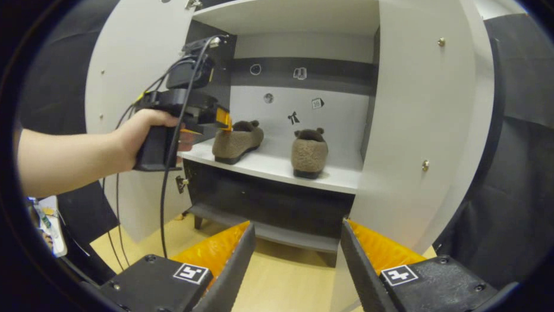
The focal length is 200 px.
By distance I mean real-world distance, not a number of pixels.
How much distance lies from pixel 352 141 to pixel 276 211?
0.354 meters

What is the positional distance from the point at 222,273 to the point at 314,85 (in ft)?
2.009

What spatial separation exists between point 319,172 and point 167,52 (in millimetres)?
506

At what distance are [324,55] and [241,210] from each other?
61.6 cm

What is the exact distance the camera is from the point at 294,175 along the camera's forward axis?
1.318 ft

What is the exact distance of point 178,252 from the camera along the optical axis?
1.516 ft

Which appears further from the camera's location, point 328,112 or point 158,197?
point 328,112

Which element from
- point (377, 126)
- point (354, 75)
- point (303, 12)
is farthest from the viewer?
point (354, 75)

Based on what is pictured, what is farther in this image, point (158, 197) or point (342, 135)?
point (342, 135)

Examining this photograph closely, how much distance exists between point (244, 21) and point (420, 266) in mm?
690

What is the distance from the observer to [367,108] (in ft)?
1.735

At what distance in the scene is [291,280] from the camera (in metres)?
0.409

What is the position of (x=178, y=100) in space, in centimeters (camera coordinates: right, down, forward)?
(-12.7, -7.6, 20.8)

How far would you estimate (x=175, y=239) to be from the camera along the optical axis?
517 millimetres

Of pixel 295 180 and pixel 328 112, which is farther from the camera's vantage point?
pixel 328 112

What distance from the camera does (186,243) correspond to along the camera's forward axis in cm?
50.8

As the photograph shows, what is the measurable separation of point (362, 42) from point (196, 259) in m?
0.678

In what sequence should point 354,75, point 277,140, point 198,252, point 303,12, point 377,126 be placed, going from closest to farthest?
point 198,252 < point 377,126 < point 303,12 < point 354,75 < point 277,140

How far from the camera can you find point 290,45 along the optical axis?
21.80 inches

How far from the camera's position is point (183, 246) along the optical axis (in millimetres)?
490

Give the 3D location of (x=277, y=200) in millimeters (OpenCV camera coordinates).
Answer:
(-1, 167, 619)

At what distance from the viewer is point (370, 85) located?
500mm

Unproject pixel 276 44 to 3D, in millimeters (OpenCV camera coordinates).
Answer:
(-13, -447, 569)
